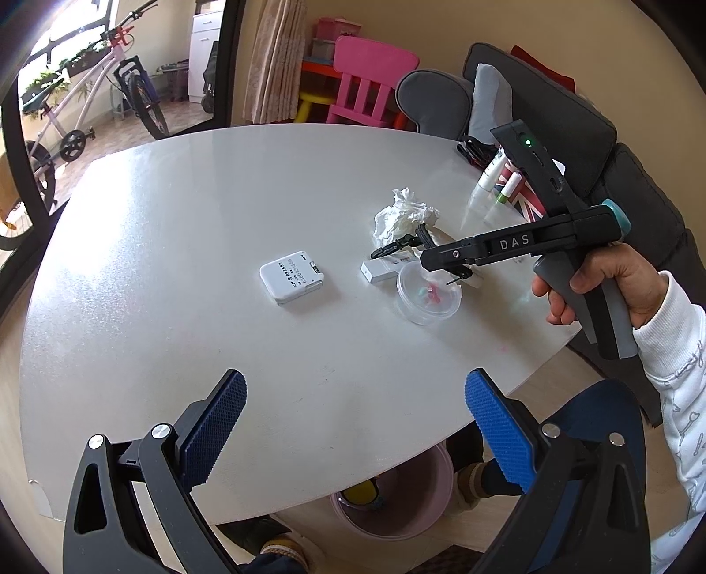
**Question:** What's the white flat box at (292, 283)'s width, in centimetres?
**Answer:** 4.8

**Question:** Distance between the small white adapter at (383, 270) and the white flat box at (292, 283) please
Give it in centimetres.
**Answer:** 8.4

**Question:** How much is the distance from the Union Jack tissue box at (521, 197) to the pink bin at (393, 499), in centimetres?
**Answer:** 68.2

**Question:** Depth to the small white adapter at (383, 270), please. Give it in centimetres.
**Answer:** 25.0

